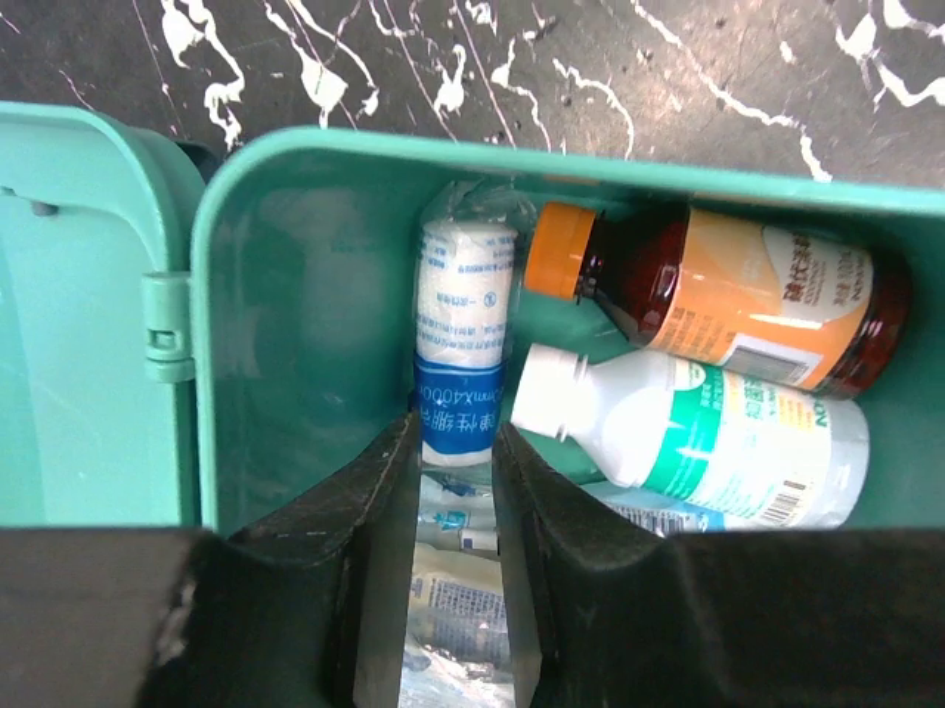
Give the depth of the plastic-wrapped white roll at pixel (467, 257) relative to the camera.
A) 527 millimeters
B) 173 millimeters
C) 364 millimeters
D) 251 millimeters
B)
Give the depth of the white bottle at pixel (765, 453) relative to the camera.
A) 160 millimeters
B) 235 millimeters
A)
Give the depth of the brown bottle at pixel (772, 303) relative to the camera.
A) 243 millimeters
B) 149 millimeters
B)
Between the white bottle at pixel (765, 453) and the brown bottle at pixel (772, 303), what's the distance?
A) 42 millimeters
B) 10 millimeters
C) 5 millimeters
D) 21 millimeters
A)
